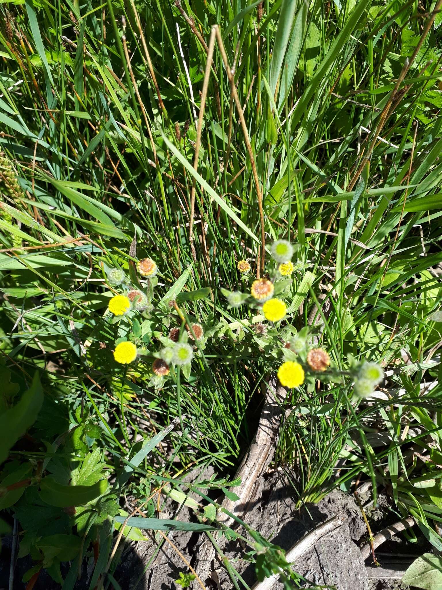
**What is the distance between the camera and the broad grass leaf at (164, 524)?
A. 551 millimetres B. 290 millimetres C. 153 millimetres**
B

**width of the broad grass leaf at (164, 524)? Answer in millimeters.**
7 millimetres

